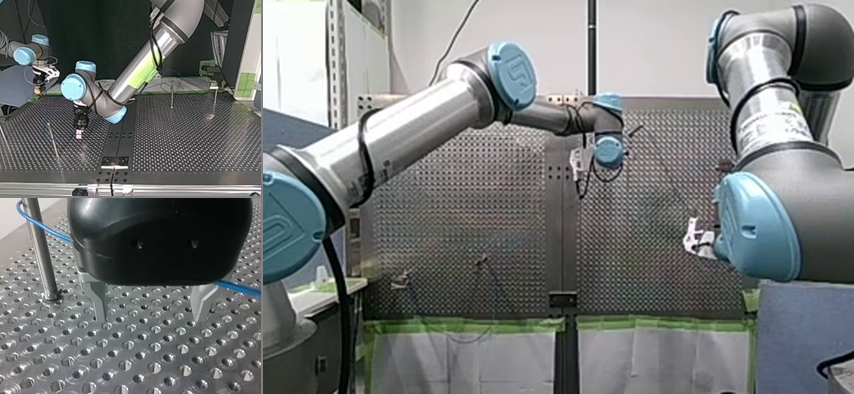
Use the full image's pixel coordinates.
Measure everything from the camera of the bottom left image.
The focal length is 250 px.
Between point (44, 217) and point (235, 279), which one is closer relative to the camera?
point (235, 279)

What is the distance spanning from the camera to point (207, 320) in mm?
209

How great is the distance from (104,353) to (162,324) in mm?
56

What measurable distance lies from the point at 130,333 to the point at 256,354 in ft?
0.30

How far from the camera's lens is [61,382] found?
0.16 meters

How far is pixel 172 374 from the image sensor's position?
0.16m

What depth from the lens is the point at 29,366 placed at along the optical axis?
0.17 m

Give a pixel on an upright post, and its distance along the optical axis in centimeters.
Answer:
(40, 250), 21.3 centimeters

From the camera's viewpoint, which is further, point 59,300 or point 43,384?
point 59,300

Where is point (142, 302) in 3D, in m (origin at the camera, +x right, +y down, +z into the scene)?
(0.011, 0.007, 0.232)

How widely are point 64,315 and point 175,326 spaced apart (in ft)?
0.31

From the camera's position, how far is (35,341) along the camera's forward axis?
189mm

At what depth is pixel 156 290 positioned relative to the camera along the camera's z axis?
0.25 metres

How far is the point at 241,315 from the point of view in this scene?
0.21 m

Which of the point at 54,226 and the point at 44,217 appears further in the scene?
the point at 44,217

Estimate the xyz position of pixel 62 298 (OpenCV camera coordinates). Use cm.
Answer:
(-6.5, 0.3, 23.8)

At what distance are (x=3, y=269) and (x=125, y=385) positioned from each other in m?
0.22

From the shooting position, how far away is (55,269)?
29.0 cm
